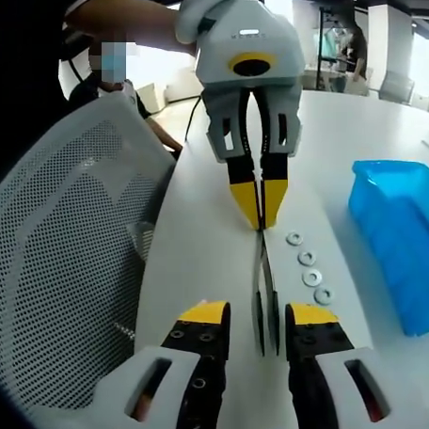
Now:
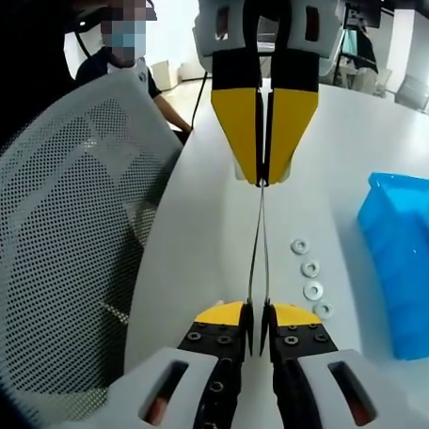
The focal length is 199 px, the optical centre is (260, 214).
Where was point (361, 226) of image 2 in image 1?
[352, 213]
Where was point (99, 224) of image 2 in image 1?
[103, 237]
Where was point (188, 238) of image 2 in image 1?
[188, 242]
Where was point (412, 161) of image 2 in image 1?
[400, 151]
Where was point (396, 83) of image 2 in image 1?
[378, 80]
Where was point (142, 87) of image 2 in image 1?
[133, 108]
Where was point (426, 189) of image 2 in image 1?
[411, 170]
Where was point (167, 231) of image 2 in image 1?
[169, 239]
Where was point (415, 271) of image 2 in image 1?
[408, 243]
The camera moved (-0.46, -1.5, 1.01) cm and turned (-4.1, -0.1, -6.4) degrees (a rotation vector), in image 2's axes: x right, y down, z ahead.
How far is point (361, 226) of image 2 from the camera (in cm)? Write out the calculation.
Same point in image 1: (352, 213)
Lens distortion: too large to triangulate
Depth ≈ 18.3 cm
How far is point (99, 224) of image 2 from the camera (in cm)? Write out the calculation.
Same point in image 1: (103, 237)
Lens distortion: too large to triangulate
Depth ≈ 14.5 cm
